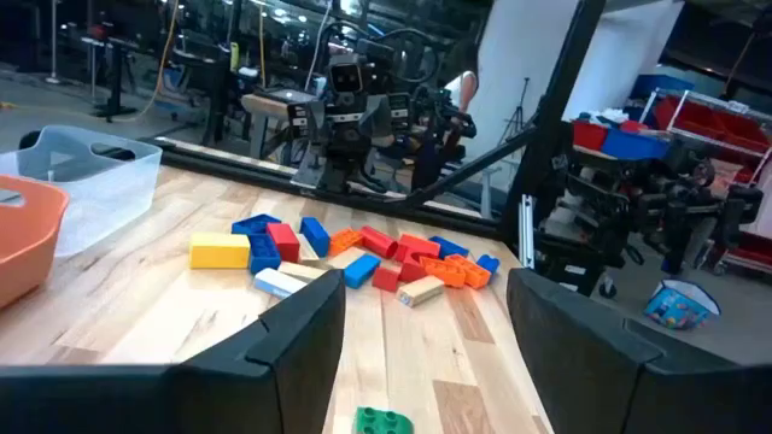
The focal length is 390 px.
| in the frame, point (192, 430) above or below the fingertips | below |
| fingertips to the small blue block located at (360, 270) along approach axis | 0.286 m |
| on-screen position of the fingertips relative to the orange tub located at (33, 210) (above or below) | below |
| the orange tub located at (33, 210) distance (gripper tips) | 0.359 m |
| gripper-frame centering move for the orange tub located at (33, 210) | 0.297 m to the left, 0.043 m down |
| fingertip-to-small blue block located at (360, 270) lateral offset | 0.044 m to the left |
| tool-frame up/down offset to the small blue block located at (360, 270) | 0.142 m down |
